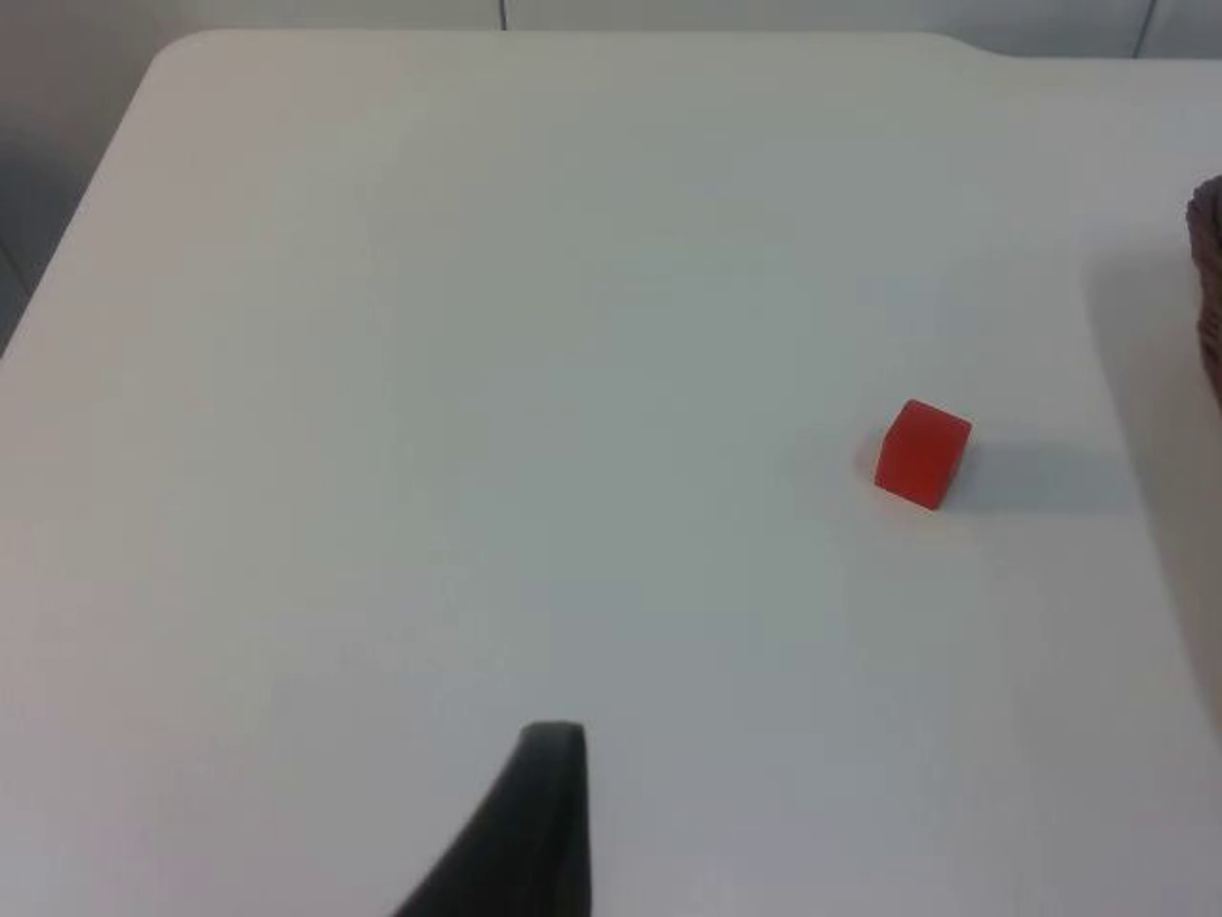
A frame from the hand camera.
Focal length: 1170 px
Quick check: the red block near [925, 455] wider than 2 cm? yes
